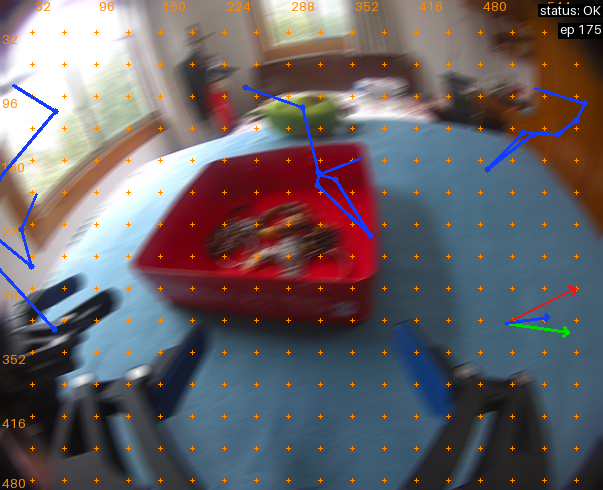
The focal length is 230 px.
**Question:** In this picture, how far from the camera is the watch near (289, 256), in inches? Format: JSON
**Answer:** {"value_in": 9.9}

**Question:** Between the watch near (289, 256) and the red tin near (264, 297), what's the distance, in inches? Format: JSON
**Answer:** {"value_in": 3.0}

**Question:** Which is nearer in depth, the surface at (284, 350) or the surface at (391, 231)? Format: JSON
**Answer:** {"value": "surface at (284, 350)"}

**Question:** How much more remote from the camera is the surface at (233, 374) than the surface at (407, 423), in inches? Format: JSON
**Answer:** {"value_in": 2.1}

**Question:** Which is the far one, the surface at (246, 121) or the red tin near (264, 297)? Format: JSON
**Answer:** {"value": "surface at (246, 121)"}

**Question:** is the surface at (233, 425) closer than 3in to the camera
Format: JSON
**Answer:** {"value": false}

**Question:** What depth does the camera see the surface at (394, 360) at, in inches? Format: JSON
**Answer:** {"value_in": 6.7}

